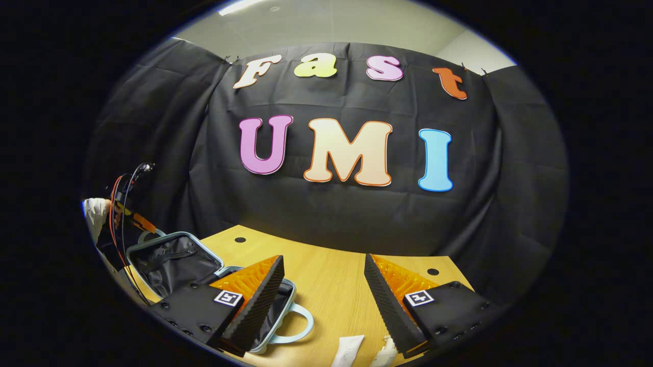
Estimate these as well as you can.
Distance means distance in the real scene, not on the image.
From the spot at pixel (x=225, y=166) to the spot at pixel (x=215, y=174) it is 9.7 centimetres.
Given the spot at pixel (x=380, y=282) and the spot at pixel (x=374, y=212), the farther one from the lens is the spot at pixel (x=374, y=212).
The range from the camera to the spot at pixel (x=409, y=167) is 62.5 centimetres.
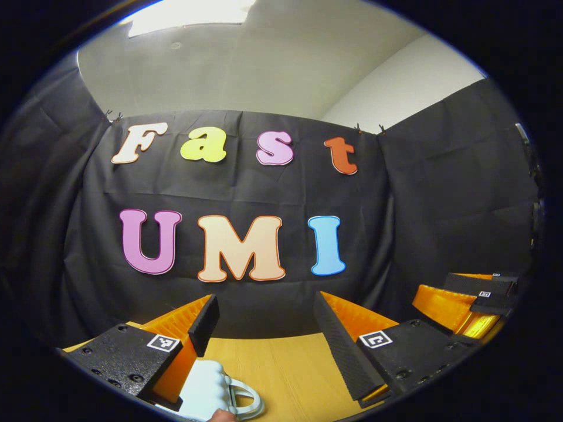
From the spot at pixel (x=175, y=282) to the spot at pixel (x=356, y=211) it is 92.2 centimetres.
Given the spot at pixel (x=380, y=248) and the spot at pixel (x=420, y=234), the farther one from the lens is the spot at pixel (x=380, y=248).
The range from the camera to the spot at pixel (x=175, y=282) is 61.3 centimetres.
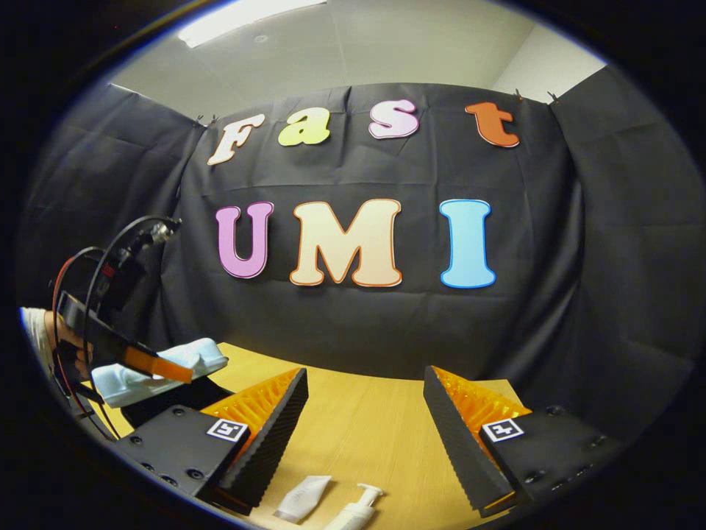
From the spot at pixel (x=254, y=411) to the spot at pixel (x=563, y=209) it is 93.6 centimetres.
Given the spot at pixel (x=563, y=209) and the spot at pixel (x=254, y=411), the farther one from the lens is the spot at pixel (x=563, y=209).
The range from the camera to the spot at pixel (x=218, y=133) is 94.9 centimetres.
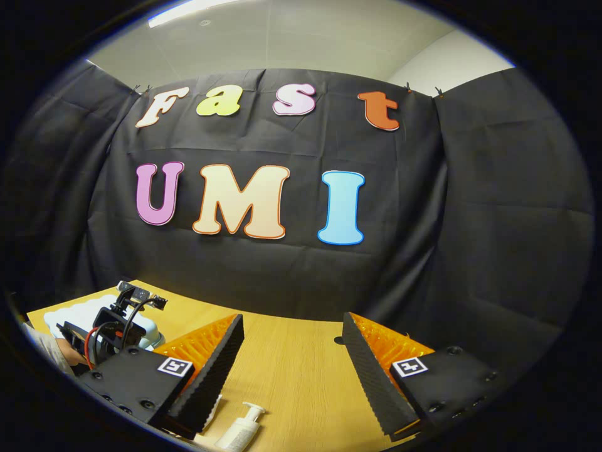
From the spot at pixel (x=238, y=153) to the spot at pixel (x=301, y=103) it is 39.7 centimetres.
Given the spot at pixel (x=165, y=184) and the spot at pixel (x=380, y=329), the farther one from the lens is the spot at pixel (x=165, y=184).
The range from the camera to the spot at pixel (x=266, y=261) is 73.2 centimetres.
